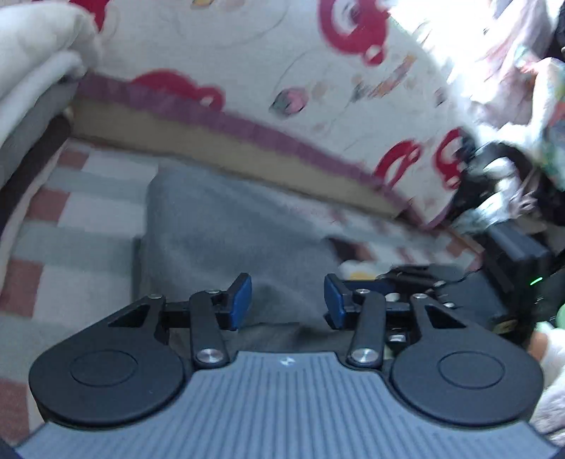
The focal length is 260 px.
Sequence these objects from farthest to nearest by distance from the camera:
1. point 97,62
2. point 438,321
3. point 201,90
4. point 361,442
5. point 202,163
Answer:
1. point 202,163
2. point 201,90
3. point 97,62
4. point 438,321
5. point 361,442

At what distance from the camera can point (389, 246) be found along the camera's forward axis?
0.727 metres

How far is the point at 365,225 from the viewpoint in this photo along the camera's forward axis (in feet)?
2.494

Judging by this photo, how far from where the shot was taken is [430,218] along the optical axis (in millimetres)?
923

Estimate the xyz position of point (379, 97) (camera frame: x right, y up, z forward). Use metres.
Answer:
(0.242, 0.319, 0.605)

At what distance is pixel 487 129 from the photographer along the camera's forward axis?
91.7 cm

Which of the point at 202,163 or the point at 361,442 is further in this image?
the point at 202,163

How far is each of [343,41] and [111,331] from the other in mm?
622

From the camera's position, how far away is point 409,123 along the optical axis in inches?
27.34

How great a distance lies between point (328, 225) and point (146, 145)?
44.5cm

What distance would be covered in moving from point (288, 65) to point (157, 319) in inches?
20.76

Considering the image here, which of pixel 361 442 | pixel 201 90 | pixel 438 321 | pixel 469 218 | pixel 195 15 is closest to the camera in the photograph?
pixel 361 442

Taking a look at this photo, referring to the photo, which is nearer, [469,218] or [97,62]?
[97,62]

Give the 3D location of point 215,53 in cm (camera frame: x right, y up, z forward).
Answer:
(-12.8, 30.4, 40.0)

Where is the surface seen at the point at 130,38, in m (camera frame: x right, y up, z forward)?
(-0.266, 0.311, 0.314)

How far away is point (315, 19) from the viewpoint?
0.426 meters

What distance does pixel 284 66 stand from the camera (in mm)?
471

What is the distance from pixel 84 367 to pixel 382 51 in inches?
28.36

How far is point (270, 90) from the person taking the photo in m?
0.494

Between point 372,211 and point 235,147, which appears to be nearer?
point 235,147

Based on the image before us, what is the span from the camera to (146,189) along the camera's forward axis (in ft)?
1.279

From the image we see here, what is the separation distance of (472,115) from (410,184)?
18.52 inches
